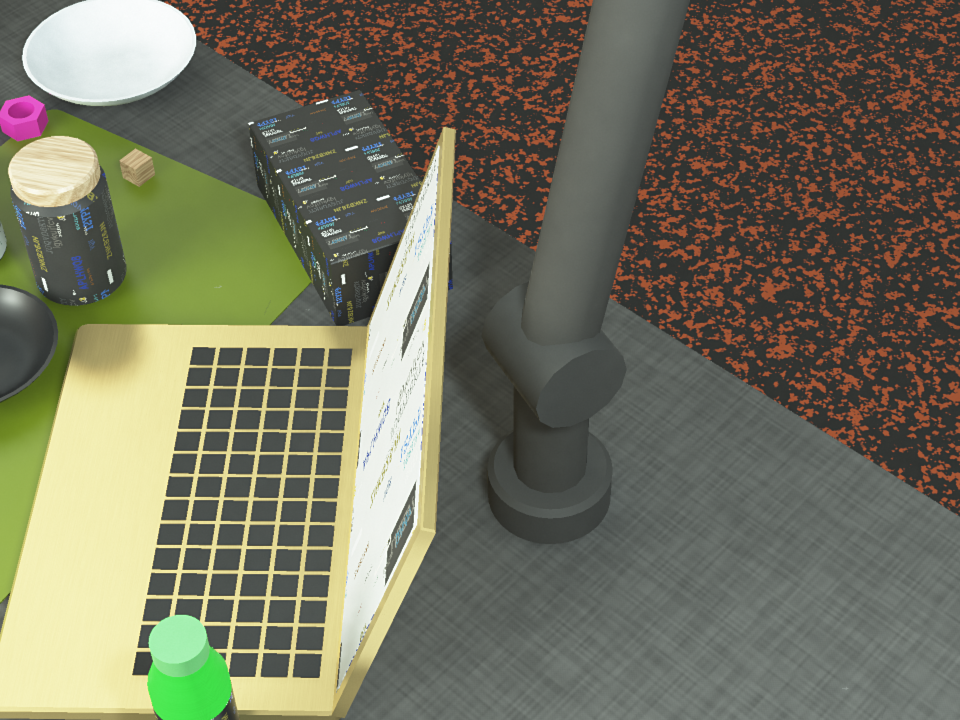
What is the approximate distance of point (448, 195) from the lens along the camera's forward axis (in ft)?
3.349

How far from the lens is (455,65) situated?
9.118ft

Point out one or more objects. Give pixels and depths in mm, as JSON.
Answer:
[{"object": "bottle", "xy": [188, 674], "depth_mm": 889}, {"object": "block", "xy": [137, 167], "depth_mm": 1303}]

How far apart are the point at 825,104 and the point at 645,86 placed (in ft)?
6.312

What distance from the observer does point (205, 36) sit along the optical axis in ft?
9.315

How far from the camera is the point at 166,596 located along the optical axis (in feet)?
3.427

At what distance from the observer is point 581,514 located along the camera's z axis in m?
1.064

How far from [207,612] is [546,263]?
0.998 feet

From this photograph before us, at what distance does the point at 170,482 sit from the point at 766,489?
387 mm

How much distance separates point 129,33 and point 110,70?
4.7cm

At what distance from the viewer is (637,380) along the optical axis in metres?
1.176

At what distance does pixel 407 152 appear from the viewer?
8.647 feet

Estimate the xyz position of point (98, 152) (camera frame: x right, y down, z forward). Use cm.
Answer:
(-30.1, -16.4, 134.3)

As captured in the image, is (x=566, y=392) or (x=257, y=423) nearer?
(x=566, y=392)

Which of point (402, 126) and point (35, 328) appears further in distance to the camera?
point (402, 126)

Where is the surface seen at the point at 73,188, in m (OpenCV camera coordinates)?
(-0.274, -0.116, 1.150)

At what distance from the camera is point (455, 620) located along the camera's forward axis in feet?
3.432

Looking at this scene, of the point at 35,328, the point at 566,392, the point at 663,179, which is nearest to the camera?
the point at 566,392
